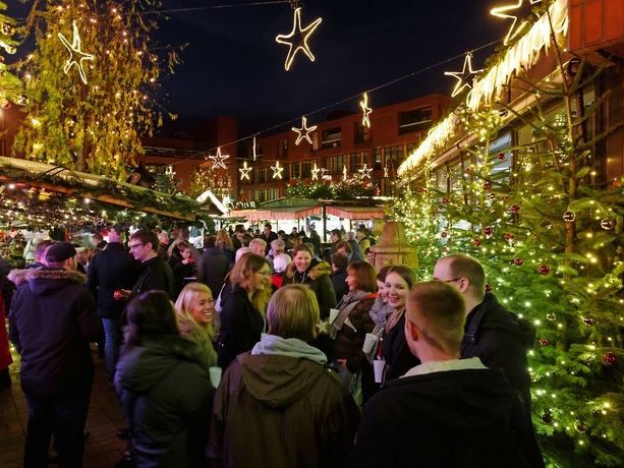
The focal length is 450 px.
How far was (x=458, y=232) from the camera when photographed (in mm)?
5176

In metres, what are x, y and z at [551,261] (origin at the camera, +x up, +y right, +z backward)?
(-0.23, 2.00, -3.71)

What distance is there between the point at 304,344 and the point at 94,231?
43.8ft

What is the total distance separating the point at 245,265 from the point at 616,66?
3.65 meters

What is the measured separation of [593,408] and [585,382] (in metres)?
0.20

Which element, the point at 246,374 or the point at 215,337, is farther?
the point at 215,337

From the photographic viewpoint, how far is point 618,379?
350 centimetres

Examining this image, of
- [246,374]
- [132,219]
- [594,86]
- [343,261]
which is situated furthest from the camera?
[132,219]

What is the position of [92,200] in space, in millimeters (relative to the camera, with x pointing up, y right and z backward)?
(557, -3702, -7714)

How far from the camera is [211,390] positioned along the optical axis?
2.63 meters

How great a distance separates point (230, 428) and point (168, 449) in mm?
582

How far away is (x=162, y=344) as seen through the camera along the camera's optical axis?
99.1 inches

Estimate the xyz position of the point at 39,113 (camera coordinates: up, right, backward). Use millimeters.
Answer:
(3681, -8320, -14017)

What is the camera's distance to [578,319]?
3.39 metres

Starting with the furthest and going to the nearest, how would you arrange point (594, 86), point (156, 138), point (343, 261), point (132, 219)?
point (156, 138) > point (132, 219) > point (343, 261) > point (594, 86)

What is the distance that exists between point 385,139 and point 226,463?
40.8m

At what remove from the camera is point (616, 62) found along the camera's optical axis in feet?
12.4

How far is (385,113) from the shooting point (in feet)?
135

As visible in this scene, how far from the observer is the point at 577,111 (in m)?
4.05

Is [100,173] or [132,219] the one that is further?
[100,173]

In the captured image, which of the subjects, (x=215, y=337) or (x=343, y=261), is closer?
(x=215, y=337)

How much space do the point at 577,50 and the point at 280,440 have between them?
12.1 ft

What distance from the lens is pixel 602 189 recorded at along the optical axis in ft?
12.7
